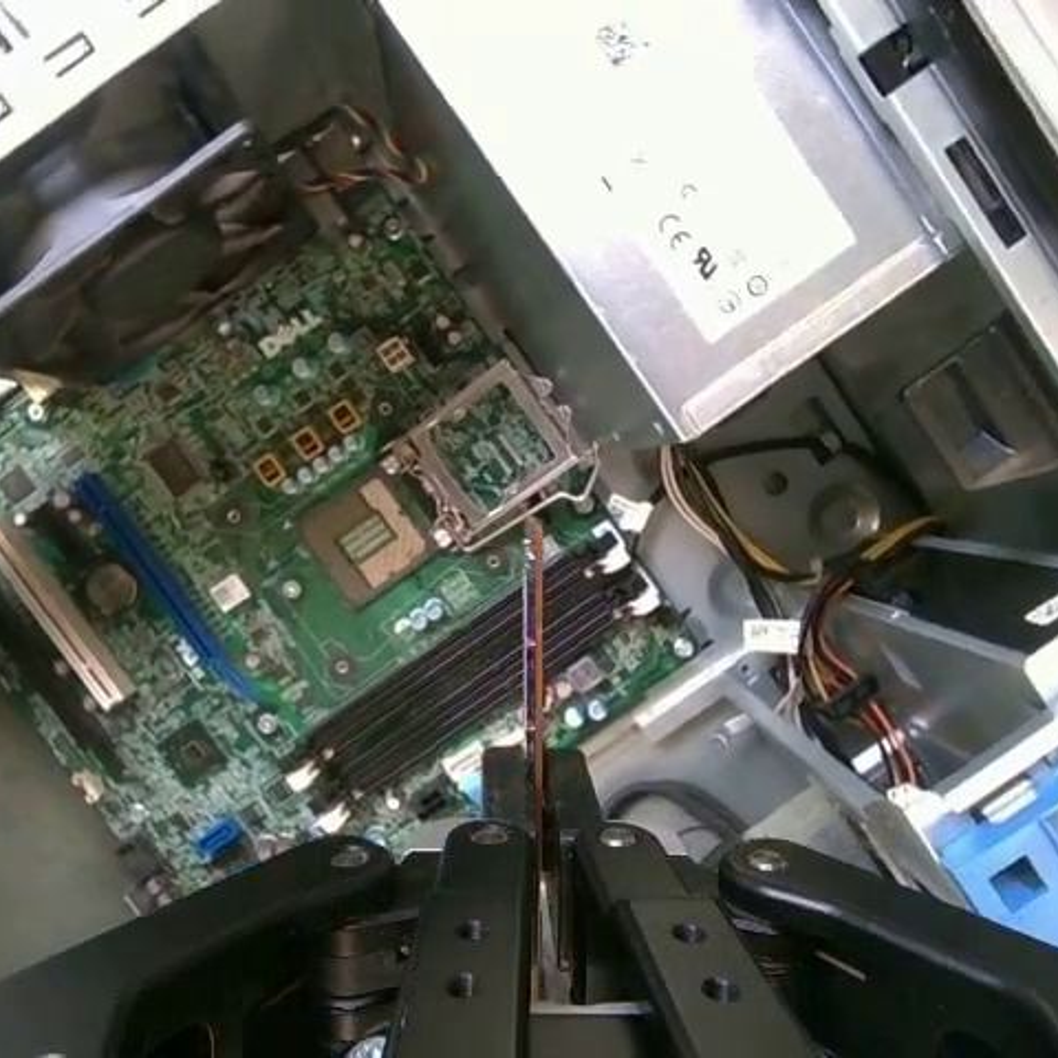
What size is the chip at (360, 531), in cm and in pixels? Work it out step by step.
Actual size: about 4.1 cm
Endpoints: (338, 498), (395, 582)
Size in the image = sqrt((395 - 338)^2 + (582 - 498)^2) = 102 px
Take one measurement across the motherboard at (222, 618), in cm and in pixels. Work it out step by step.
Actual size: about 24.9 cm
Endpoints: (44, 738), (549, 399)
Size in the image = sqrt((549 - 44)^2 + (738 - 399)^2) = 608 px
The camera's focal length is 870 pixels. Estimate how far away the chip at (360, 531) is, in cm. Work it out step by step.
Distance from the camera = focal length * actual size / size in the image = 870 * 4.1 / 102 = 35.0 cm
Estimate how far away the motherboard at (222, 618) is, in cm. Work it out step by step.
Distance from the camera = focal length * actual size / size in the image = 870 * 24.9 / 608 = 35.6 cm
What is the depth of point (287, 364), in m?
0.35
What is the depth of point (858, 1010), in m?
0.10
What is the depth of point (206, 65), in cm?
20.9
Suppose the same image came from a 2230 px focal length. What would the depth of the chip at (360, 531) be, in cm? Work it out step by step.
Distance from the camera = focal length * actual size / size in the image = 2230 * 4.1 / 102 = 89.6 cm
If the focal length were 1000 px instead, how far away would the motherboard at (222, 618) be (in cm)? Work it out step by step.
Distance from the camera = focal length * actual size / size in the image = 1000 * 24.9 / 608 = 41.0 cm
